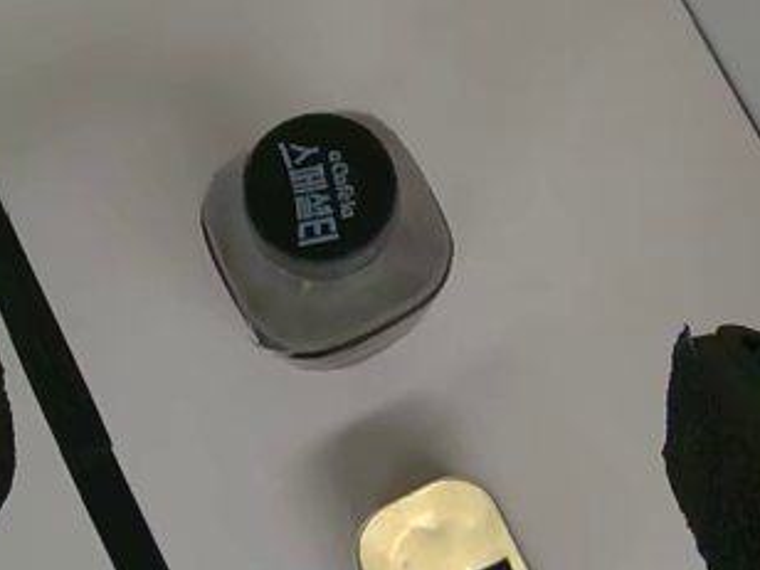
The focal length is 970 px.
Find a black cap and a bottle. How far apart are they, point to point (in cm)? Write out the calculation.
Black cap: pixel (322, 173), depth ≈ 23.9 cm
Bottle: pixel (326, 235), depth ≈ 23.7 cm
Gap in the image plane ≈ 1.5 cm
Depth gap = 23.9 - 23.7 = 0.2 cm
Straight-line distance = sqrt(gap in the image plane^2 + depth gap^2) = sqrt(1.5^2 + 0.2^2) = 1.5 cm
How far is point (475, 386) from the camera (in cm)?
39.9
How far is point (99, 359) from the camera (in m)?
0.393
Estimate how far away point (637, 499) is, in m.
0.395
